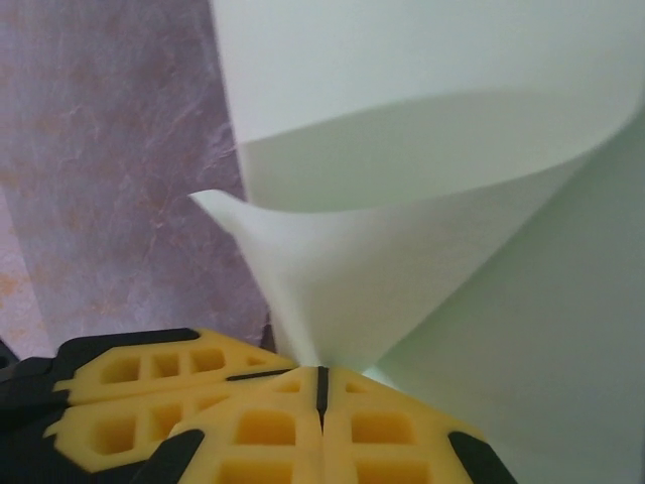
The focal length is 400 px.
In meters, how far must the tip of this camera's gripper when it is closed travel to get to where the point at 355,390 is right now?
0.015

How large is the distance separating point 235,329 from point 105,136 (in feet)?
0.401

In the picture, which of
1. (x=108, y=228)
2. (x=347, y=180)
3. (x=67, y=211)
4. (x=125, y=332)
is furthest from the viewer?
(x=67, y=211)

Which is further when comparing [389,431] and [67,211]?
[67,211]

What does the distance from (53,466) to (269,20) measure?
0.366ft

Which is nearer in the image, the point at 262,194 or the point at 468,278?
the point at 468,278

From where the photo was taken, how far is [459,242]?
0.071 meters

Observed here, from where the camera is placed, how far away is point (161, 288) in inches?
7.48

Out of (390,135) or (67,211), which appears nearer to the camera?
(390,135)

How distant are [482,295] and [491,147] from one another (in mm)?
28

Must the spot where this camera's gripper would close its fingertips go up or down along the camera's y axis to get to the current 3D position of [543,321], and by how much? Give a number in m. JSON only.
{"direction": "up", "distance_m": 0.021}

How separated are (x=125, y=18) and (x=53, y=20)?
0.091m

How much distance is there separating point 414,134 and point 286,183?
41 millimetres

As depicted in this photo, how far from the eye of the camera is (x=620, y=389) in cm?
6.3

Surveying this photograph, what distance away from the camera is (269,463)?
0.058 metres

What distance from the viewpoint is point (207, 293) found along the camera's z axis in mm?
157

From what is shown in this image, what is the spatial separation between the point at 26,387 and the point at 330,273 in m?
0.085

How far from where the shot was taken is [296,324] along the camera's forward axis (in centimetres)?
9.8

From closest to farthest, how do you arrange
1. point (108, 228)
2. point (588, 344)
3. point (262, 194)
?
point (588, 344)
point (262, 194)
point (108, 228)

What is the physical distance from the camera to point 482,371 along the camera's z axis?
0.261 feet

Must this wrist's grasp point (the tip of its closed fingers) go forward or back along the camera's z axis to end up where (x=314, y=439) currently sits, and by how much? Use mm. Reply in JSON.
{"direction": "back", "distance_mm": 32}

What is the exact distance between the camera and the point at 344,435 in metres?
0.063

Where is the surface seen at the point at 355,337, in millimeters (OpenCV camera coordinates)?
(7, 23, 90)

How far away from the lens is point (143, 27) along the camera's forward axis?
141mm

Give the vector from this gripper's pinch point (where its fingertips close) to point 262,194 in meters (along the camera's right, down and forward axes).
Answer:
(-0.019, -0.048, 0.023)

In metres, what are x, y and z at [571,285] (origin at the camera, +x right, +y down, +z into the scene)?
(0.040, 0.008, 0.064)

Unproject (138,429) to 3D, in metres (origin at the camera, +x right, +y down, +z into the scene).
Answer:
(-0.044, 0.045, 0.092)
